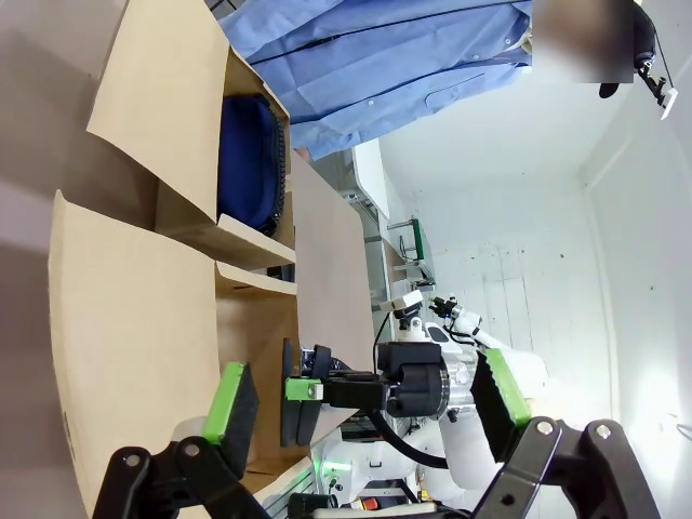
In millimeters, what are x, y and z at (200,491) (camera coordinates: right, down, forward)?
(-35, 54, 79)

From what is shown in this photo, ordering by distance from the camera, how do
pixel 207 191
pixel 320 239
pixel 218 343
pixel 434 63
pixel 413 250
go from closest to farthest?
1. pixel 207 191
2. pixel 218 343
3. pixel 434 63
4. pixel 320 239
5. pixel 413 250

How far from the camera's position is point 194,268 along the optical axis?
1.000 feet

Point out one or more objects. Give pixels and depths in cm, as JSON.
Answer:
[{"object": "navy zip pouch", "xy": [251, 163], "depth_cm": 49.9}]

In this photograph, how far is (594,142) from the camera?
9.513 ft

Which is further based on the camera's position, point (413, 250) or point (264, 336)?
point (413, 250)

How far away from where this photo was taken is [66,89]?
0.274 metres

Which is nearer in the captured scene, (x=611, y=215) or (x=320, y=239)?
(x=320, y=239)

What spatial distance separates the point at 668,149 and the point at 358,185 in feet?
7.817

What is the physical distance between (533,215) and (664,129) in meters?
1.544

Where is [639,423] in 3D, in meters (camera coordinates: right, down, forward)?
(2.469, 1.329, 2.438)

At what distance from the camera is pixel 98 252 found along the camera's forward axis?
193mm

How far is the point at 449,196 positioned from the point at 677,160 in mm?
2140

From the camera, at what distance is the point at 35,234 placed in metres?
0.244

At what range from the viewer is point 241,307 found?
1.723ft

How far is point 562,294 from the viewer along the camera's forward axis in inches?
124.55

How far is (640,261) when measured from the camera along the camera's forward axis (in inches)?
100.57

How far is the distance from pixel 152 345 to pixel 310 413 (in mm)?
236
